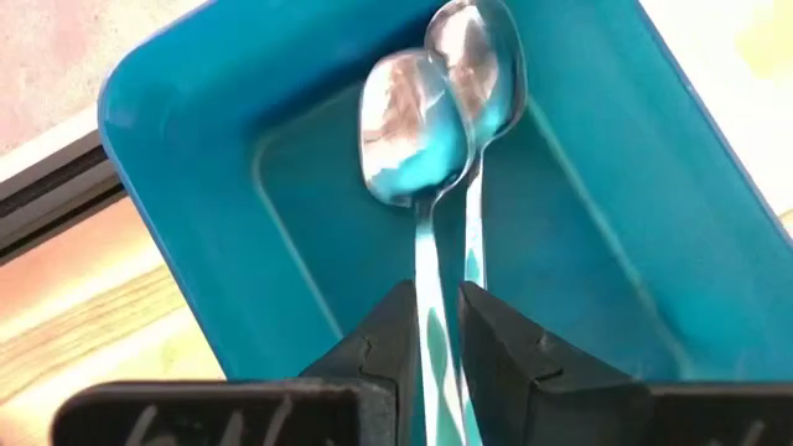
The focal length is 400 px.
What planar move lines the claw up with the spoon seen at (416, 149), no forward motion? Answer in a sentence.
You point straight at the spoon seen at (416, 149) after moving 0.5cm left and 3.5cm up.

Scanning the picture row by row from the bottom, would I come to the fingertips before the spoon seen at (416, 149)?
Yes.

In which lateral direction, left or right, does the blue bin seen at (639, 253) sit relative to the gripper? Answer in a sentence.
Relative to my fingers, the blue bin seen at (639, 253) is on my right.

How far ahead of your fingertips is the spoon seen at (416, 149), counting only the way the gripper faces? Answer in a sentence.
The approach depth from the fingertips to the spoon seen at (416, 149) is about 2.8cm.

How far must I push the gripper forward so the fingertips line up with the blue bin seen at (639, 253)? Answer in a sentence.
The forward distance from the fingertips along the gripper's pointing direction to the blue bin seen at (639, 253) is 2.9cm.

